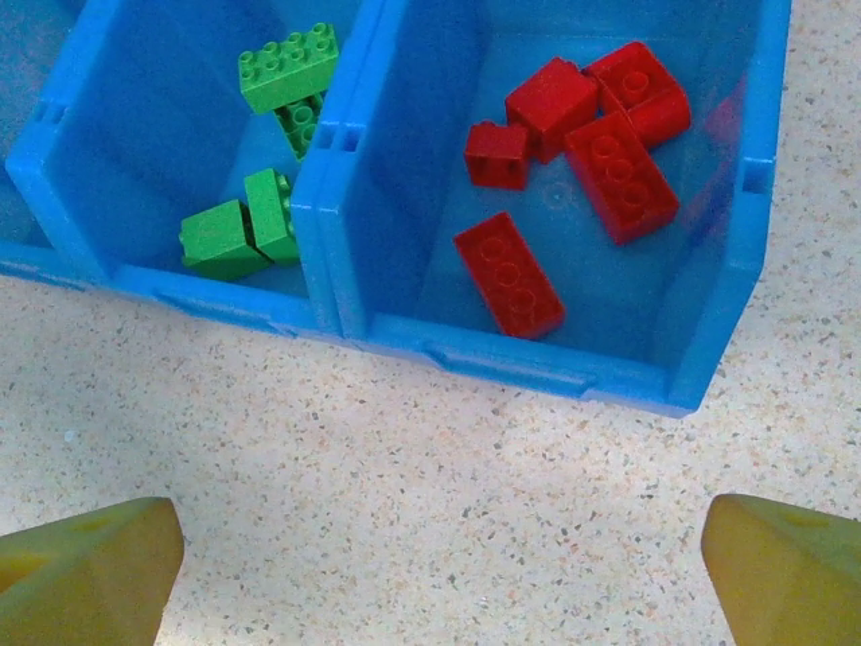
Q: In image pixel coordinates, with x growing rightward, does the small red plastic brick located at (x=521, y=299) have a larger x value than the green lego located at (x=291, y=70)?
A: Yes
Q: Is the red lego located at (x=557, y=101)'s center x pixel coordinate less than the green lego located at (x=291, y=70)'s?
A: No
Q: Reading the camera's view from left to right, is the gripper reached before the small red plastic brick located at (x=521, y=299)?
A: Yes
